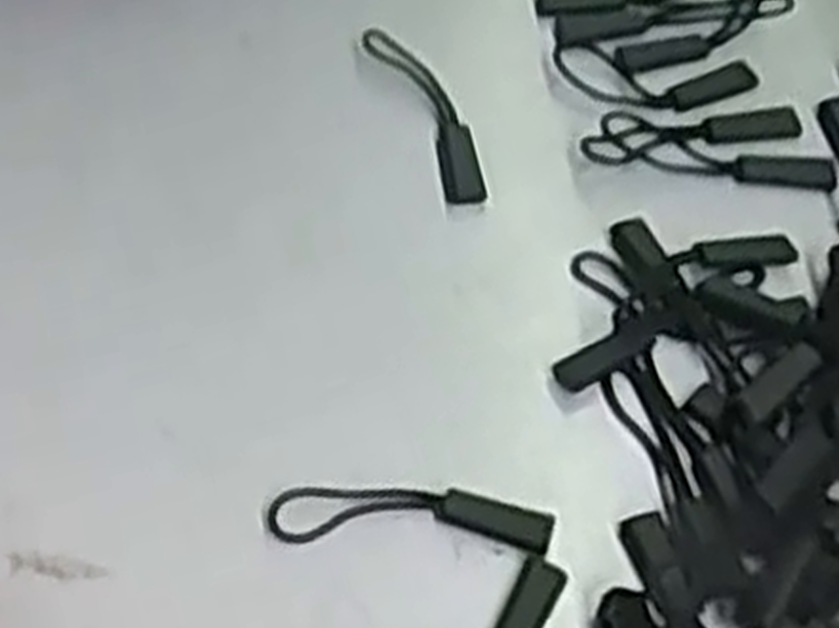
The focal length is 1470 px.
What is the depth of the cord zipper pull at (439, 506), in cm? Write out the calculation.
Edge pixels: (265, 511), (555, 524)
True size ≈ 6.3 cm
Apparent size = √((555 − 265)² + (524 − 511)²) = 290 px
Distance from the camera = focal length × true size / apparent size = 1470 × 6.3 / 290 = 31.9 cm
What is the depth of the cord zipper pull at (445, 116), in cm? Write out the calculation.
Edge pixels: (378, 28), (476, 207)
True size ≈ 5.4 cm
Apparent size = √((476 − 378)² + (207 − 28)²) = 204 px
Distance from the camera = focal length × true size / apparent size = 1470 × 5.4 / 204 = 38.9 cm
